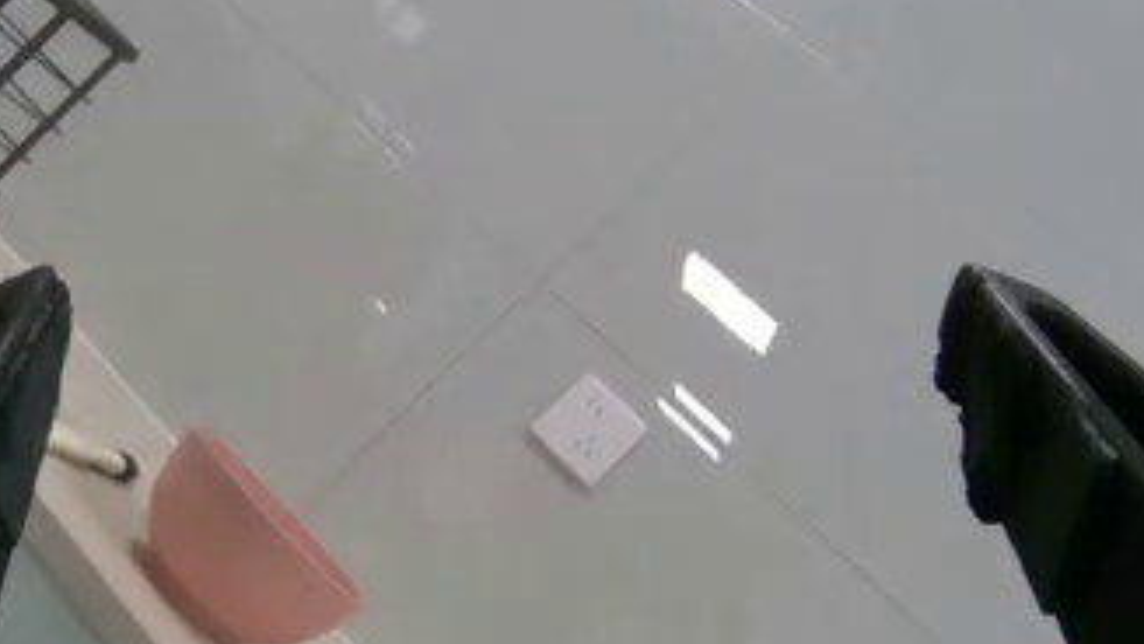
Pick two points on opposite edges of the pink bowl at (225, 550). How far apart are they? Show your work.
Actual size ≈ 12.6 cm
Opposite edges: (154, 479), (310, 635)
Size in pixels = √((310 − 154)² + (635 − 479)²) = 221 px
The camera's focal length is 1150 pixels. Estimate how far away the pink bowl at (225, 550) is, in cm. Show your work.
Distance = focal length × actual size / size in pixels = 1150 × 12.6 / 221 = 65.6 cm
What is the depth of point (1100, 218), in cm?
111.3
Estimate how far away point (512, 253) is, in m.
1.222
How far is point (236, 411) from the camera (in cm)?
123.0
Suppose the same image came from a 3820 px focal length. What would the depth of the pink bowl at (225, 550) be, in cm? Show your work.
Distance = focal length × actual size / size in pixels = 3820 × 12.6 / 221 = 217.8 cm
